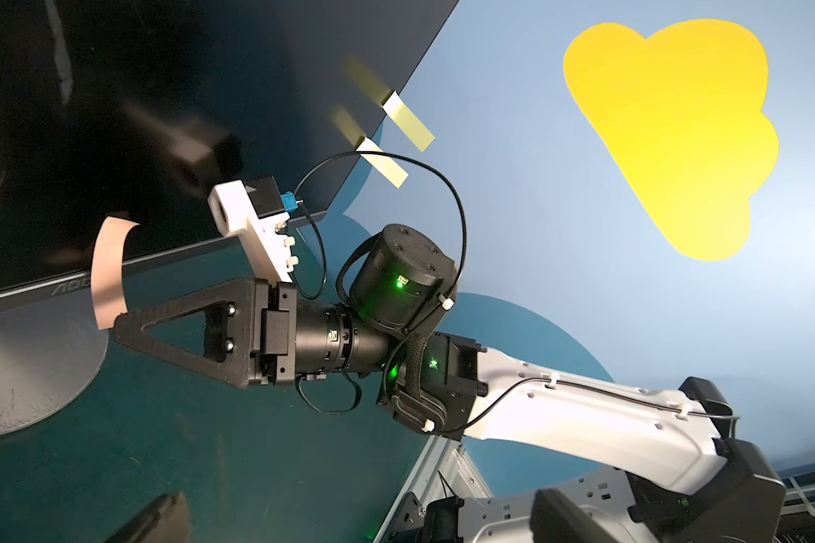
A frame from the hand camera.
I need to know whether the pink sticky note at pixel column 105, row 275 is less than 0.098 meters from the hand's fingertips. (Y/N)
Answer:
N
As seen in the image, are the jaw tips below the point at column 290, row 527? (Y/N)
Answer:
N
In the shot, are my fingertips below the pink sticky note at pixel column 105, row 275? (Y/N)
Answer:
Y
